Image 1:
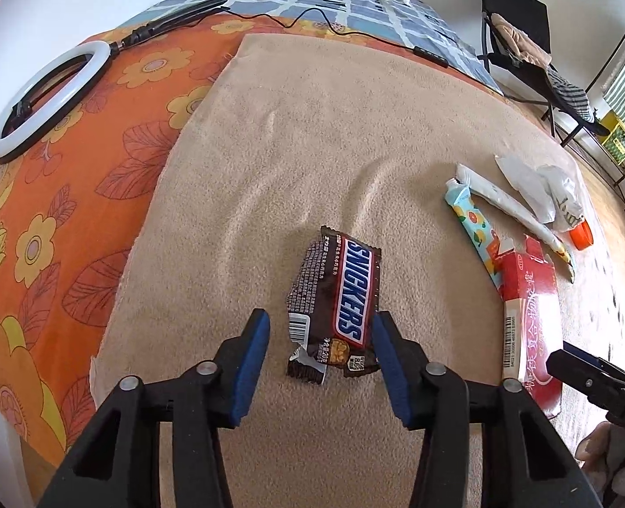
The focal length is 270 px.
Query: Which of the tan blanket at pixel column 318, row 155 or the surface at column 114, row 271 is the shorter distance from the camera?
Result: The surface at column 114, row 271, it seems.
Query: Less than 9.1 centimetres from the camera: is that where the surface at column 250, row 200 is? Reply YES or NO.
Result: NO.
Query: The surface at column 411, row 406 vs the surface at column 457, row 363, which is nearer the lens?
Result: Should be the surface at column 411, row 406.
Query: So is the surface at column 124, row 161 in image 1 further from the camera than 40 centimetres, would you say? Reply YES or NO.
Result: NO.
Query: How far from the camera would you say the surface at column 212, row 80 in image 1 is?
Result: It's about 22.7 centimetres away.
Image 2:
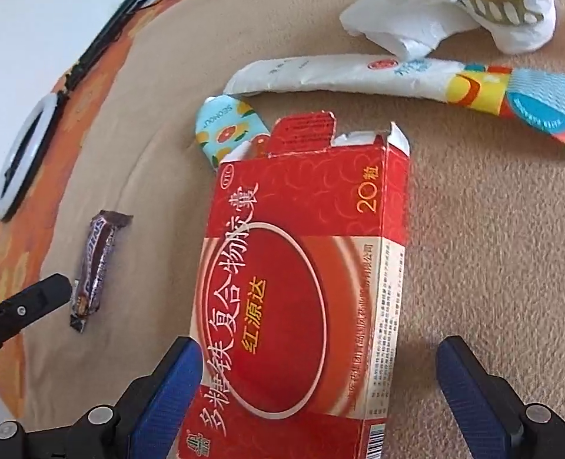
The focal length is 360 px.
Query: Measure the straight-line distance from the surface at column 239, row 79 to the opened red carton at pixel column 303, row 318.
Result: roughly 14.9 centimetres
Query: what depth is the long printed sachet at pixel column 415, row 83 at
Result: Roughly 13.1 centimetres from the viewpoint.
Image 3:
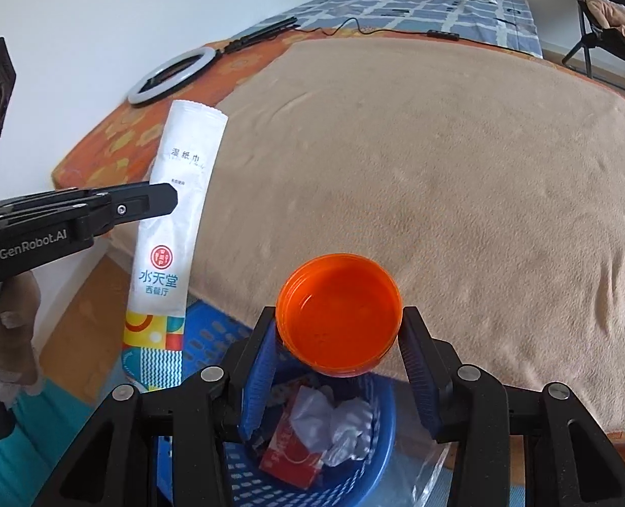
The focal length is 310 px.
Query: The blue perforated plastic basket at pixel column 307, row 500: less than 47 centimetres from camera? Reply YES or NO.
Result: YES.
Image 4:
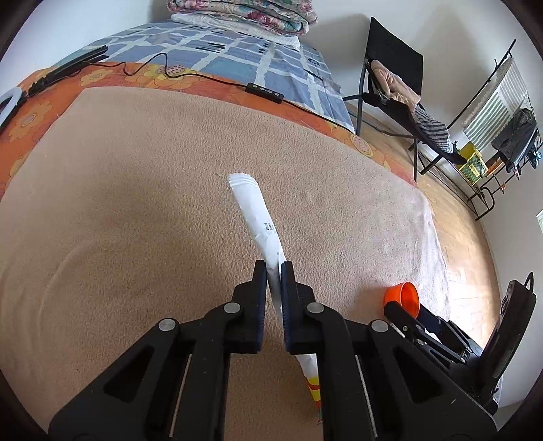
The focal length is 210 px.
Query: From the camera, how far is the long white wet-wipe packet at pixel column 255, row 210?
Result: Around 11.7 centimetres.
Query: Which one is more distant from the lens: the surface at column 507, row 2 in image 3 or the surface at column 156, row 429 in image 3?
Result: It would be the surface at column 507, row 2 in image 3.
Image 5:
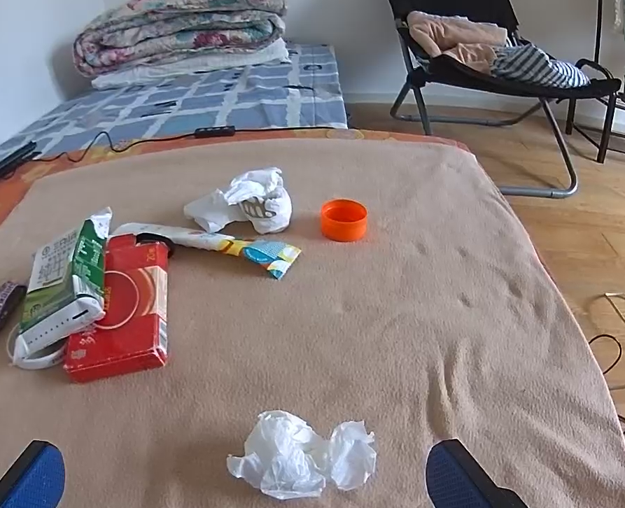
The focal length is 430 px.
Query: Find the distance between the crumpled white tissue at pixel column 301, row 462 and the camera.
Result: It's about 20.6 centimetres away.
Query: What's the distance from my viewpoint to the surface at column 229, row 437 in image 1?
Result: It's roughly 11.1 centimetres from the lens.
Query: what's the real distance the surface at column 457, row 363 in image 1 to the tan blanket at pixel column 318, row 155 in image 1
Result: Looks like 17.3 centimetres.
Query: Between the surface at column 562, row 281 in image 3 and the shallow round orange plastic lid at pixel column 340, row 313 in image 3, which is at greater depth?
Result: Looks like the surface at column 562, row 281 in image 3.
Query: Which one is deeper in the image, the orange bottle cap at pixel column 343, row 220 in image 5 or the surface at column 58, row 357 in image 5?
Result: Farther: the orange bottle cap at pixel column 343, row 220 in image 5
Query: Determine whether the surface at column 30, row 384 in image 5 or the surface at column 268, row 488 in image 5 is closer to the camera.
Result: Should be the surface at column 268, row 488 in image 5.
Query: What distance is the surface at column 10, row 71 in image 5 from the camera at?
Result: I'd say 102.3 centimetres.
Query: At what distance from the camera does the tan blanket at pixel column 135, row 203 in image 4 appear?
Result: Close to 14.3 centimetres.
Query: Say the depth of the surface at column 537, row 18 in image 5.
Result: About 149.0 centimetres from the camera.
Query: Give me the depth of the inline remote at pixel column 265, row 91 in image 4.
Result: 31.4 centimetres or so.
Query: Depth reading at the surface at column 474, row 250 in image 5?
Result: Somewhere near 40.9 centimetres.
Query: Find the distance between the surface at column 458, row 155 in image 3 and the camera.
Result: The camera is 26.6 centimetres from the surface at column 458, row 155 in image 3.
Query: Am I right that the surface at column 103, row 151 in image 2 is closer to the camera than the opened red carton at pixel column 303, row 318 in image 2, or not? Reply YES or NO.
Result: NO.
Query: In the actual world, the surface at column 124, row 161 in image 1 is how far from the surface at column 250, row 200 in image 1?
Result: I'd say 12.4 centimetres.
